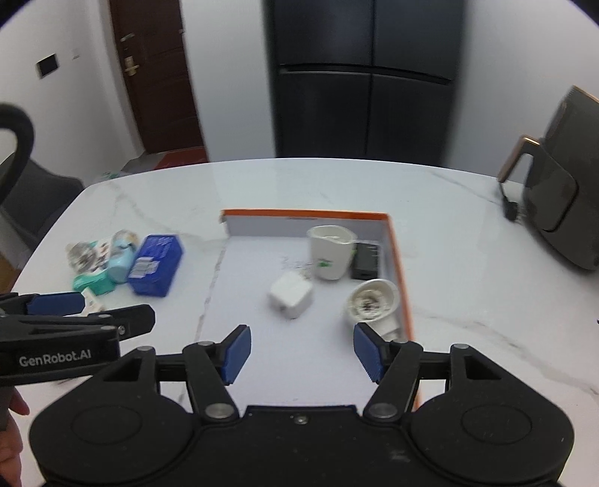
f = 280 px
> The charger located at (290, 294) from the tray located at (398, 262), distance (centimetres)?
12.7 cm
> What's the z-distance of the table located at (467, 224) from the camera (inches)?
16.4 in
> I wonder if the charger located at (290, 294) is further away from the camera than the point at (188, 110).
no
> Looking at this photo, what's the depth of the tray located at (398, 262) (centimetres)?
30.3 cm
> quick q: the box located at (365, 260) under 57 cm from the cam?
yes
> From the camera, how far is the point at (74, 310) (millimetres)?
161 mm
